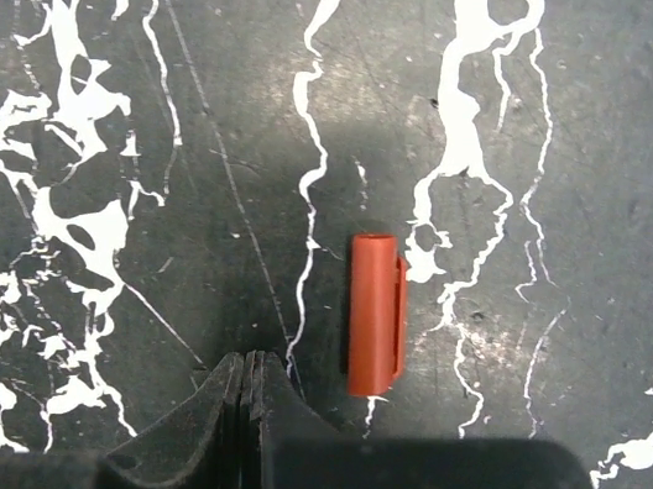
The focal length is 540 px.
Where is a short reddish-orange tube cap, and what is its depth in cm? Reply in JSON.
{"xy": [377, 266], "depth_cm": 13.3}
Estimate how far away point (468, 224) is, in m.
0.136
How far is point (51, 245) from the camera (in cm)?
15.2
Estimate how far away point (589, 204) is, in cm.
13.2
